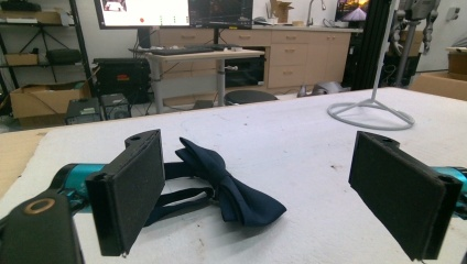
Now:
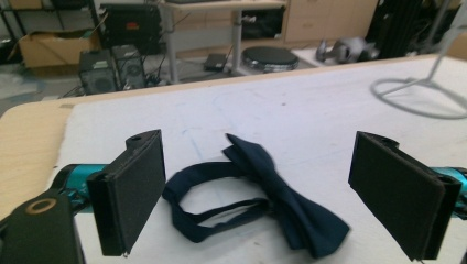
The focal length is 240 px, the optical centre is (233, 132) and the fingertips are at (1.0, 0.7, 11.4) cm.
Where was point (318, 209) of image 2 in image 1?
[255, 193]
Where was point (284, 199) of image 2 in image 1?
[224, 184]
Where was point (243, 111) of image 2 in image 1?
[207, 130]
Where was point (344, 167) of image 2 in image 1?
[291, 168]
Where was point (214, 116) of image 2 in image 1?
[179, 134]
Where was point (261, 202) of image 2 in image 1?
[206, 191]
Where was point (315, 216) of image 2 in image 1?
[251, 197]
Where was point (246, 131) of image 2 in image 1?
[206, 144]
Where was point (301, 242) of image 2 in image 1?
[234, 215]
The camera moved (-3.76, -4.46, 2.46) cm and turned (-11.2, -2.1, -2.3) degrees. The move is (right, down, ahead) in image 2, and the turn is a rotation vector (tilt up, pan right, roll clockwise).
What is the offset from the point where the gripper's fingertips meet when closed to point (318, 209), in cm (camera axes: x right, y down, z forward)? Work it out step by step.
Same point in image 1: (255, 193)
Lens distortion: small
Corrected for the turn = (255, 193) rotated by (11.2, 2.1, 2.3) degrees = (262, 146)
Parallax in y = 146 - 209 = -63 px
Pixels from centre = 146 - 132 = 14 px
Depth = (focal length * move down - pixels from centre * move ahead) / parallax = (240 * (-4.46) - 14 * 2.46) / (-63) = (-1070.4 - 34.44) / (-63) = -1104.84 / (-63) = 17.5 cm
Right of the camera = (x - centre x) * depth / focal length = (318 - 233) * 17.5 / 240 = 6.2 cm
Down from the camera = (y - centre y) * depth / focal length = (209 - 132) * 17.5 / 240 = 5.6 cm
From the fingertips = (right, down, depth) - fingertips = (6.2, 5.6, 17.5) - (1.0, 0.7, 11.4) = (5.2, 4.9, 6.1) cm
Would the fingertips close on that exact spot? no
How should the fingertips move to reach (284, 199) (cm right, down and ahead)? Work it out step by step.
Same point in image 1: (224, 184)
Lens distortion: small
Corrected for the turn = (224, 184) rotated by (11.2, 2.1, 2.3) degrees = (232, 136)
Parallax in y = 136 - 199 = -63 px
Pixels from centre = 136 - 132 = 4 px
Depth = (focal length * move down - pixels from centre * move ahead) / parallax = (240 * (-4.46) - 4 * 2.46) / (-63) = (-1070.4 - 9.84) / (-63) = -1080.24 / (-63) = 17.1 cm
Right of the camera = (x - centre x) * depth / focal length = (284 - 233) * 17.1 / 240 = 3.6 cm
Down from the camera = (y - centre y) * depth / focal length = (199 - 132) * 17.1 / 240 = 4.8 cm
From the fingertips = (right, down, depth) - fingertips = (3.6, 4.8, 17.1) - (1.0, 0.7, 11.4) = (2.6, 4.1, 5.7) cm
Would the fingertips close on that exact spot? no
